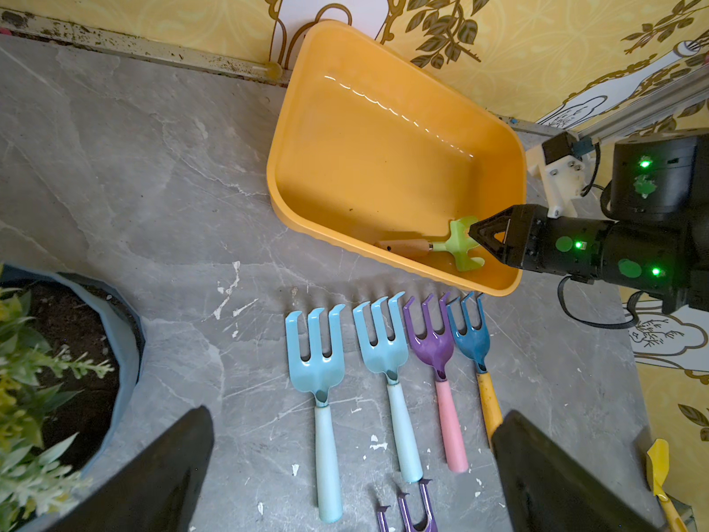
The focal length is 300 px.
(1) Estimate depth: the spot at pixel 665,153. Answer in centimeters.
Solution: 19 centimeters.
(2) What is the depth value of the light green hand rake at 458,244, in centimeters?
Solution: 42 centimeters.
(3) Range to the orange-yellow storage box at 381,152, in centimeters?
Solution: 42 centimeters.
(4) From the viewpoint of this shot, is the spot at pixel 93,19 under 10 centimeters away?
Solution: No.
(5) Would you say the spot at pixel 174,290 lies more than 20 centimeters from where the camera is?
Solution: Yes.
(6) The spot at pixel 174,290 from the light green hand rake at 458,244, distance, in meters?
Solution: 0.35 meters.
